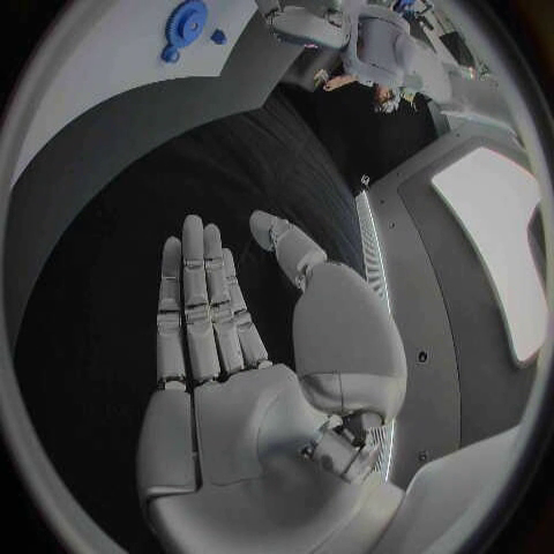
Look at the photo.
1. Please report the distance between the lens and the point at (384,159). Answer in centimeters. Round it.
approximately 223 centimeters
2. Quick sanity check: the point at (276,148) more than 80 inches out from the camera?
nope
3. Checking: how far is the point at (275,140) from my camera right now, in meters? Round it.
approximately 1.29 meters
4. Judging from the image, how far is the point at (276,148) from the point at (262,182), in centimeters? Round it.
approximately 51 centimeters
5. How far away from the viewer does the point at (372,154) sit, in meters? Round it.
approximately 2.25 meters
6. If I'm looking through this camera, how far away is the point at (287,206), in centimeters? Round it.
approximately 115 centimeters
